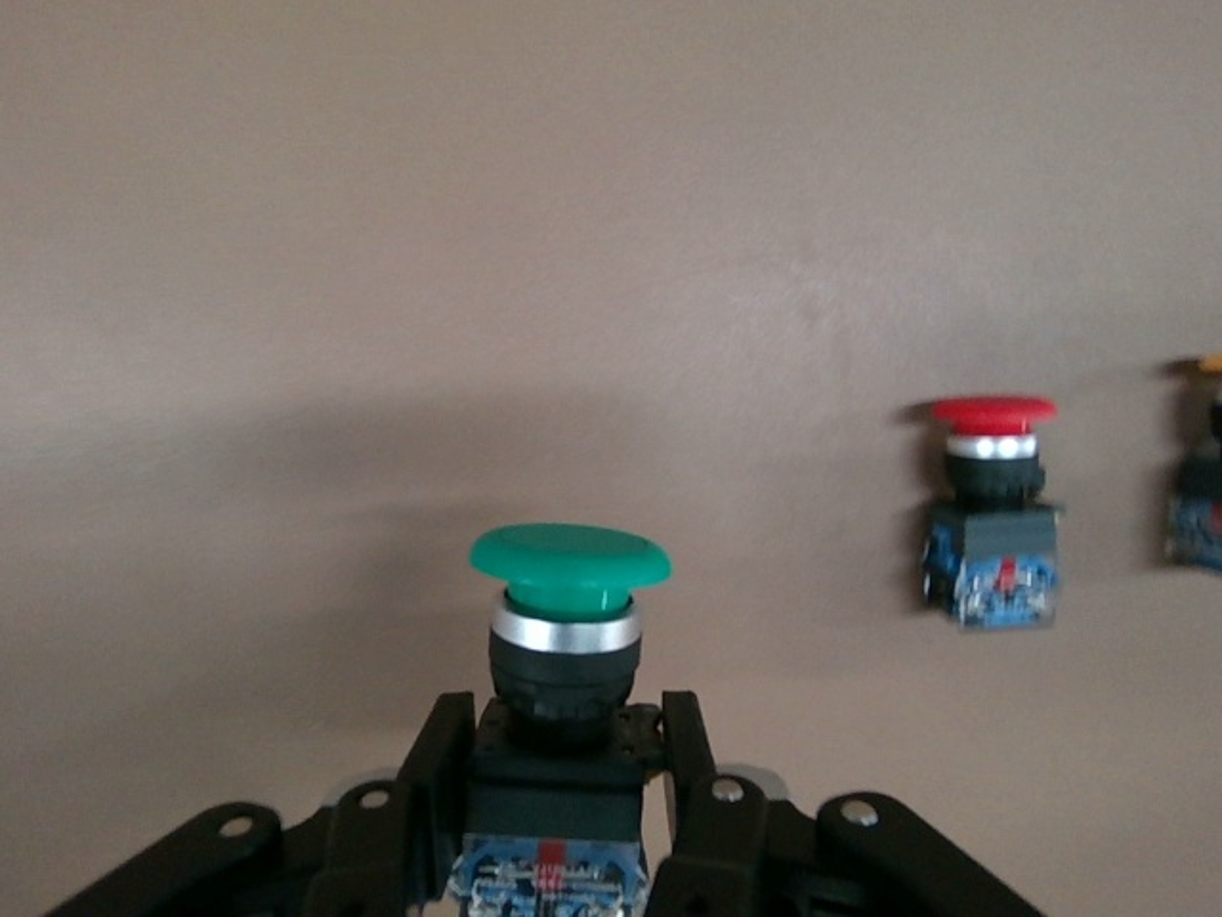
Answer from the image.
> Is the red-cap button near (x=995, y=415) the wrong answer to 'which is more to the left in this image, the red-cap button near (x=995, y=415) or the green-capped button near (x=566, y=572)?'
yes
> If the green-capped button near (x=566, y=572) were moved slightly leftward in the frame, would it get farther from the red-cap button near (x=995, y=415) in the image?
yes
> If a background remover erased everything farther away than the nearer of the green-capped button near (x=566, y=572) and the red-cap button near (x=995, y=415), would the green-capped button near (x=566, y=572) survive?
yes
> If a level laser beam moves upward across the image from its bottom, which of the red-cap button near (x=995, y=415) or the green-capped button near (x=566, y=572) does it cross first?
the green-capped button
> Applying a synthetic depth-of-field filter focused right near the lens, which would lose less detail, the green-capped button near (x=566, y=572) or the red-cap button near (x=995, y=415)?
the green-capped button
